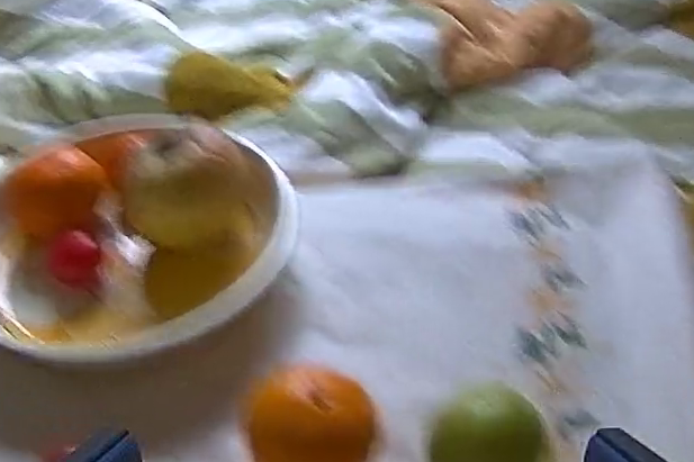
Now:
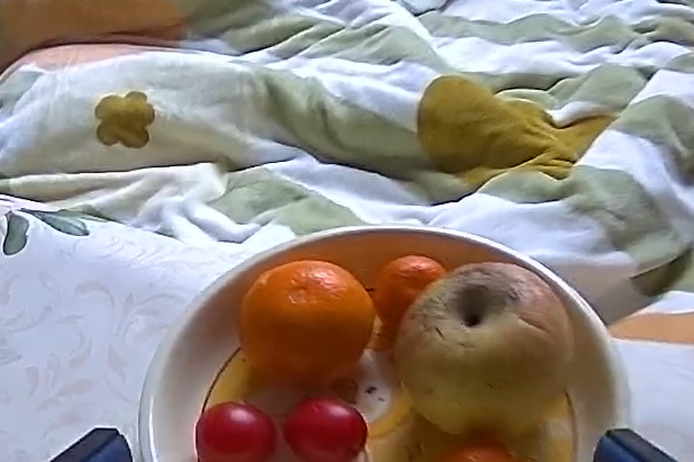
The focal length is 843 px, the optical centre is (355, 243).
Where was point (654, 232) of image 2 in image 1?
[365, 144]
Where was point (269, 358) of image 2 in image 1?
[36, 222]
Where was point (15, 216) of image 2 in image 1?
out of view
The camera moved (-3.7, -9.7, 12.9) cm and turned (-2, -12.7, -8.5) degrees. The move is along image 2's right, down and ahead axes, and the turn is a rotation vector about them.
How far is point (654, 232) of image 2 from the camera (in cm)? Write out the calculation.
In image 1: (365, 144)
Lens distortion: too large to triangulate
Estimated depth ≈ 64.6 cm
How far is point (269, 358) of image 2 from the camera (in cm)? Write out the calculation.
In image 1: (36, 222)
Lens distortion: too large to triangulate
Estimated depth ≈ 34.8 cm
